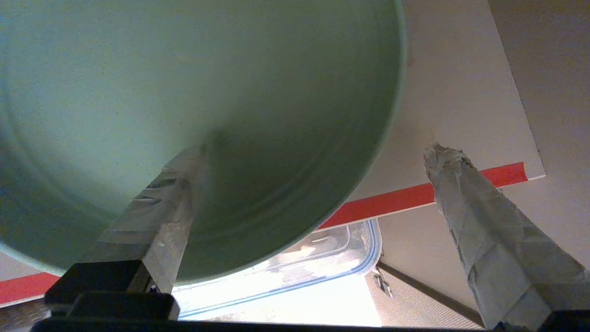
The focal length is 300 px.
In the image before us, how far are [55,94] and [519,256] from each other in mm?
194

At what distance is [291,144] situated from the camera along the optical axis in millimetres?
145

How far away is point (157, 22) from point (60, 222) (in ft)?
0.351

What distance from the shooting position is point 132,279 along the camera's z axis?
67mm

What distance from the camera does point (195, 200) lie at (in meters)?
0.111

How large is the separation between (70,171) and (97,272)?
0.092 m

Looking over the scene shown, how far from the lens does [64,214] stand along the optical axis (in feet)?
0.411

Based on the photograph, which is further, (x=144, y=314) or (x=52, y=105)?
(x=52, y=105)

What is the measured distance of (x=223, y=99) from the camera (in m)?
0.150

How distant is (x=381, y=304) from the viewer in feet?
1.594

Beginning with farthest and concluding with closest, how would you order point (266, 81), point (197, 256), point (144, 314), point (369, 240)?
point (369, 240)
point (266, 81)
point (197, 256)
point (144, 314)

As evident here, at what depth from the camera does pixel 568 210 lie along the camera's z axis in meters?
0.142

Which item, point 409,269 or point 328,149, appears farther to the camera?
point 409,269

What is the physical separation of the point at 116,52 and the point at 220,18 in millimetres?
56

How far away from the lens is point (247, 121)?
0.487ft

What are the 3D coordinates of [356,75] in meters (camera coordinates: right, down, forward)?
(0.029, -0.044, 0.142)

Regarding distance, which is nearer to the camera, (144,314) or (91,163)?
(144,314)

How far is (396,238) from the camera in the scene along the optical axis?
0.368 meters

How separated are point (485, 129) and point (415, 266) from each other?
0.747 ft

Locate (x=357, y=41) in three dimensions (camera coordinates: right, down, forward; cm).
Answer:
(3.0, -6.2, 14.5)

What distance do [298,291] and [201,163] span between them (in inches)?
9.77

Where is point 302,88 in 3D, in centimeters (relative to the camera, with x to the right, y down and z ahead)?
(0.3, -4.0, 15.1)

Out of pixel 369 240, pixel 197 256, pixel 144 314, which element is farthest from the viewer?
pixel 369 240
